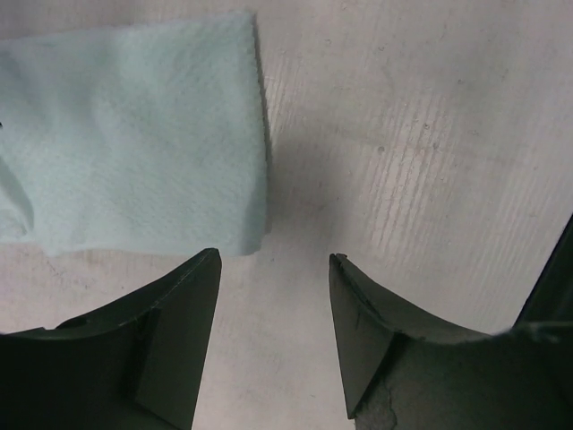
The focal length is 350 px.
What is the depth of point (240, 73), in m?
0.182
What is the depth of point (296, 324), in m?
0.224
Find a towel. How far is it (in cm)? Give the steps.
Location: (132, 129)
Edges: (133, 27), (133, 251)
Size in pixels = 251 − 27 = 224 px
Actual size ≈ 12.8 cm
Distance = focal length × actual size / size in pixels = 350 × 12.8 / 224 = 20.0 cm
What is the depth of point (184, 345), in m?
0.102
